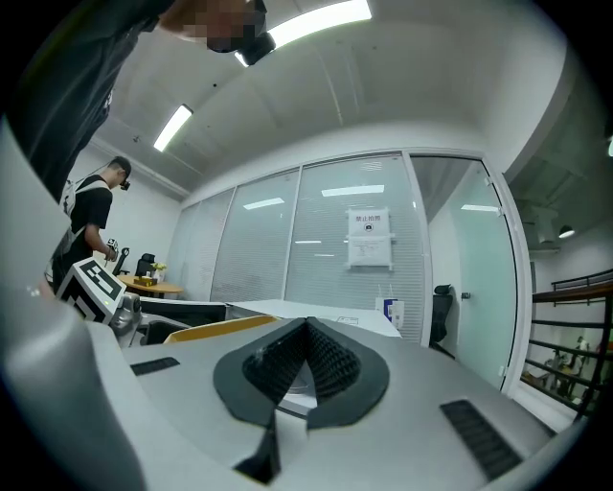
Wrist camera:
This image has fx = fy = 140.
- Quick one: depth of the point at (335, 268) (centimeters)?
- 110.1 cm
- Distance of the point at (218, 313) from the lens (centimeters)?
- 32.7 cm
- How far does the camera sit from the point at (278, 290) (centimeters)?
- 123.9 cm
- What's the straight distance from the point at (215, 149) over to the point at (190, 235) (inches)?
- 74.6 in
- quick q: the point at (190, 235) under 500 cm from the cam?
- yes
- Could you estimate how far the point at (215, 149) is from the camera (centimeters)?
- 245.1 cm
